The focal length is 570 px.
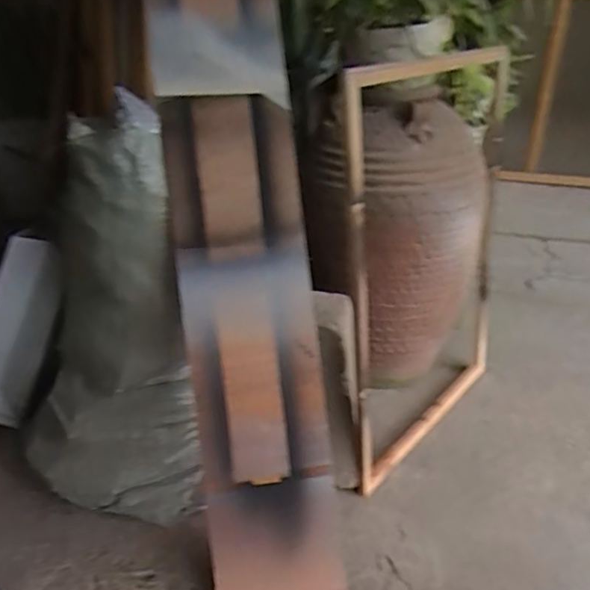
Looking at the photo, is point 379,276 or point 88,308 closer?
point 88,308

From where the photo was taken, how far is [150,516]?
37.14 inches

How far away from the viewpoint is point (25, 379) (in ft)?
3.66

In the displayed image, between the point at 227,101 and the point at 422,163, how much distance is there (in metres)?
0.37

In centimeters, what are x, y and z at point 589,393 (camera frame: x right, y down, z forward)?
(63.7, 21.4, 123.1)

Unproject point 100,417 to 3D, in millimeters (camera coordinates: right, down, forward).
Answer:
(-322, 203, 940)

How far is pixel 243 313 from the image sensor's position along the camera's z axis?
2.637 ft

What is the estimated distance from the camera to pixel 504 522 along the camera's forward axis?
0.94m

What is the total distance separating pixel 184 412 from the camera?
973mm

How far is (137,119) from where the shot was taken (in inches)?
31.07

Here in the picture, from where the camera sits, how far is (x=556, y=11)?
2095 mm

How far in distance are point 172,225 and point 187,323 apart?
0.14 metres

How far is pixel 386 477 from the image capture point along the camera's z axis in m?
1.02

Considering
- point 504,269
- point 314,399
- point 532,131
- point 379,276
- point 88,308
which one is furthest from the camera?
point 532,131

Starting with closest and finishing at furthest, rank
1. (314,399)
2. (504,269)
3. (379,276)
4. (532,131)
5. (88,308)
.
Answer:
(314,399)
(88,308)
(379,276)
(504,269)
(532,131)

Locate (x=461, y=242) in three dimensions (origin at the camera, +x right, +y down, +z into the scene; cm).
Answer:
(30.8, -9.7, 105.1)

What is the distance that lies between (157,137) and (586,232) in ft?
5.50

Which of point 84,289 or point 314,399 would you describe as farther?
point 84,289

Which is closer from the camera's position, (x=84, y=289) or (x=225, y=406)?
(x=225, y=406)

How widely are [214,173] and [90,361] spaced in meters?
0.40

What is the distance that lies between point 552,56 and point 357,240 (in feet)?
6.27

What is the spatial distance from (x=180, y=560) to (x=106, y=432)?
237 millimetres

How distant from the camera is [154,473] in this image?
0.97 m
